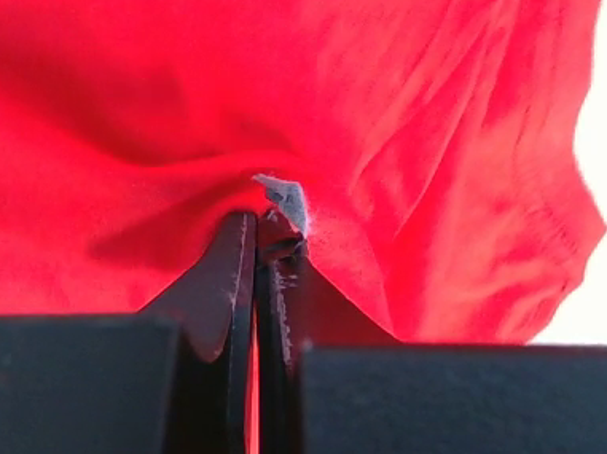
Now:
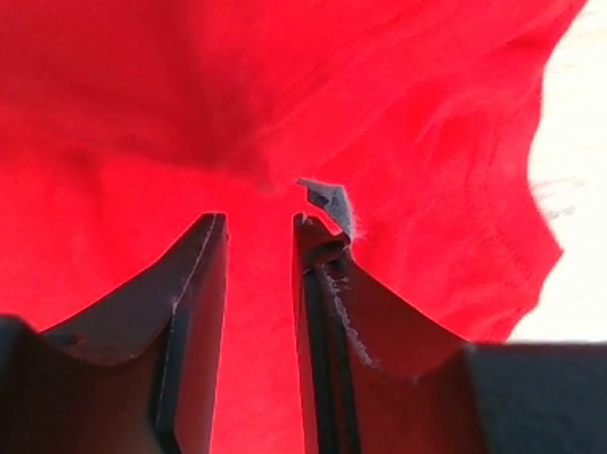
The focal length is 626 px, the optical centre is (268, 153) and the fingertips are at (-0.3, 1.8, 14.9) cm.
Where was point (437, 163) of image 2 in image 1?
[488, 125]
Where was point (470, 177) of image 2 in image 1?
[518, 147]
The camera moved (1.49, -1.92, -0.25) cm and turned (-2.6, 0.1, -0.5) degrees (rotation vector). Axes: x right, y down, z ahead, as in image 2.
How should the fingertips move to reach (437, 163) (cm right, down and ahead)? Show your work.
Match in image 1: (488, 125)
Lens distortion: small
With the camera's turn undone = (488, 125) rotated by (2.6, -0.1, 0.5) degrees = (488, 98)
Parallax in y = 98 − 163 = -65 px
Pixels from centre = 98 − 153 = -55 px
Depth = (focal length × move down − pixels from centre × move ahead) ÷ parallax = (626 × (-1.92) − (-55) × (-0.25)) ÷ (-65) = (-1201.92 − 13.75) ÷ (-65) = -1215.67 ÷ (-65) = 18.7 cm
Right of the camera = (x − centre x) × depth ÷ focal length = (437 − 268) × 18.7 ÷ 626 = 5.0 cm
Down from the camera = (y − centre y) × depth ÷ focal length = (163 − 153) × 18.7 ÷ 626 = 0.3 cm
Offset = (right, down, depth) − fingertips = (5.0, 0.3, 18.7) − (-0.3, 1.8, 14.9) = (5.3, -1.5, 3.8) cm
If I closed now, would that point be between the fingertips? no
